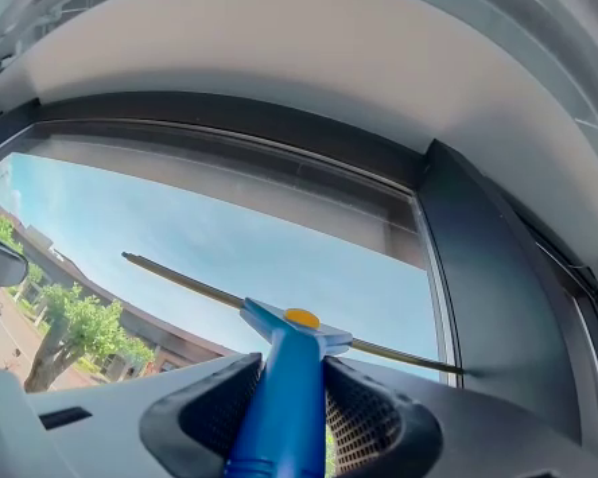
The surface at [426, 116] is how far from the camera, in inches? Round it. approximately 14in
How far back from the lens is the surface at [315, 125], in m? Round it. approximately 0.42m
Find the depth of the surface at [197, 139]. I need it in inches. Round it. approximately 18in
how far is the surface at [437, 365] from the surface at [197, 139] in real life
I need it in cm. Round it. approximately 62cm
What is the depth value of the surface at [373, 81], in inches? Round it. approximately 13in
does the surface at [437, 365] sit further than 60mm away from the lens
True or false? true
